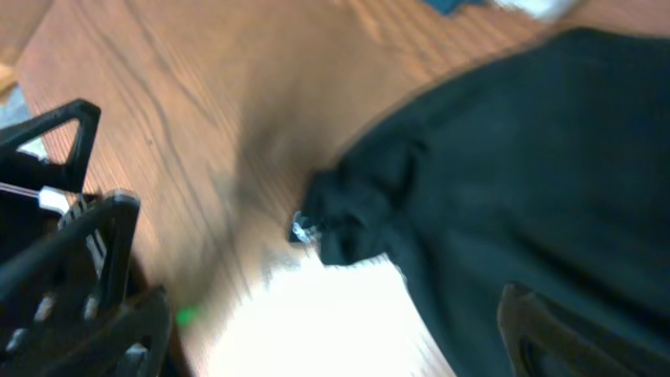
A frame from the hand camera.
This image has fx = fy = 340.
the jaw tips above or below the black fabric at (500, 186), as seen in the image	below
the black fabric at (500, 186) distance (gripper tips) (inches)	8.2
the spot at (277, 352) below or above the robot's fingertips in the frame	below
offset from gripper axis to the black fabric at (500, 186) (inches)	right: 5.0, down: 1.4
